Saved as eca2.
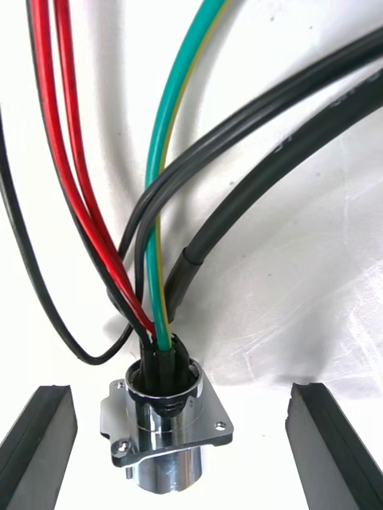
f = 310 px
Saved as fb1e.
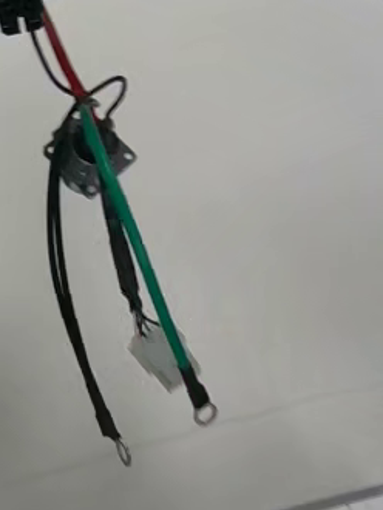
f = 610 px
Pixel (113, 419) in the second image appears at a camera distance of 0.510 m.
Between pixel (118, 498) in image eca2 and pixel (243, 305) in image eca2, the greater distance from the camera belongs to pixel (118, 498) in image eca2.
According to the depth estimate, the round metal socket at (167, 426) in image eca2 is 0.089 m from the camera.
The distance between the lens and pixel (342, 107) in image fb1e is 0.719 m.
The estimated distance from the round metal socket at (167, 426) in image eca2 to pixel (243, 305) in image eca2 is 0.042 m.
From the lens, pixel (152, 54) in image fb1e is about 0.885 m away.
